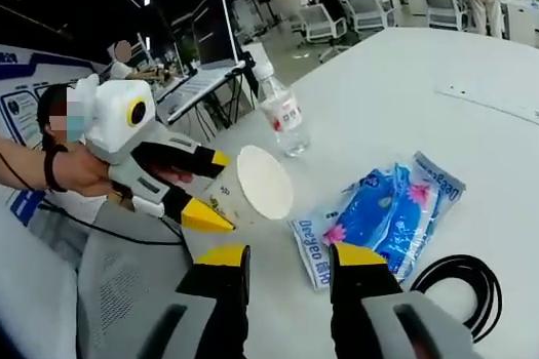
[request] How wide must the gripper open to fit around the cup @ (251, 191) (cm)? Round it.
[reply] 6 cm or so.
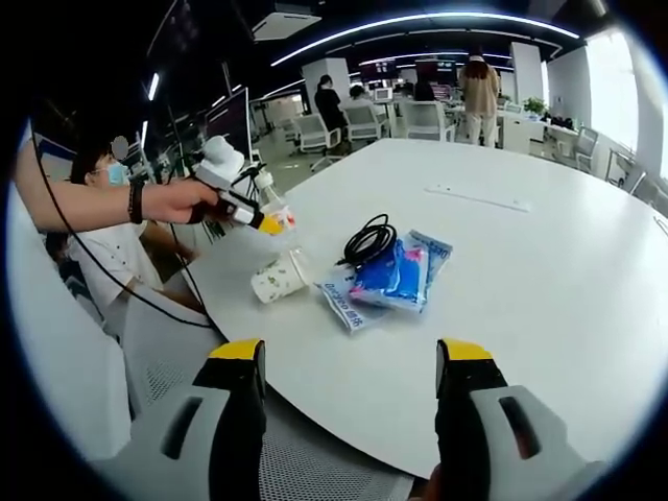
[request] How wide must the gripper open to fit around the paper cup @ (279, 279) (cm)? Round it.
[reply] 5 cm or so.
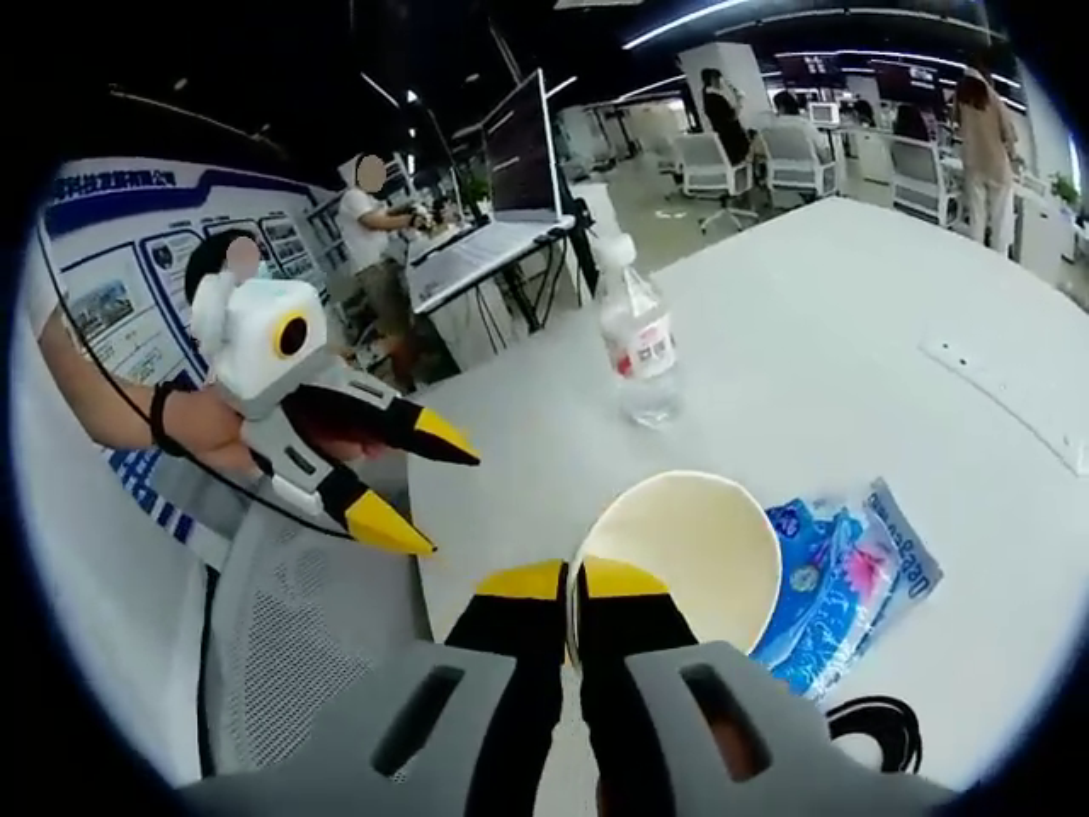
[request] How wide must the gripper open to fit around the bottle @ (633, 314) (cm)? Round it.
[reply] 5 cm or so.
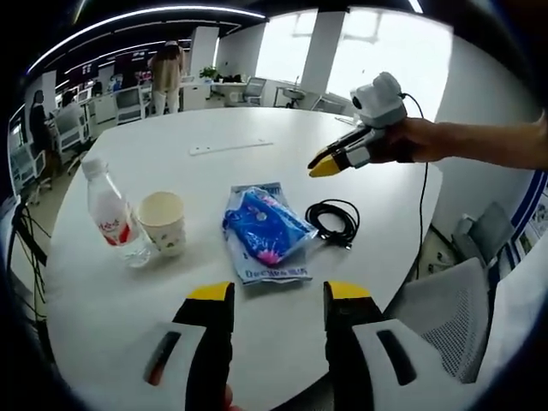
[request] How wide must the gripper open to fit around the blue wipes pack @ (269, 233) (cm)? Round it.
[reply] 15 cm or so.
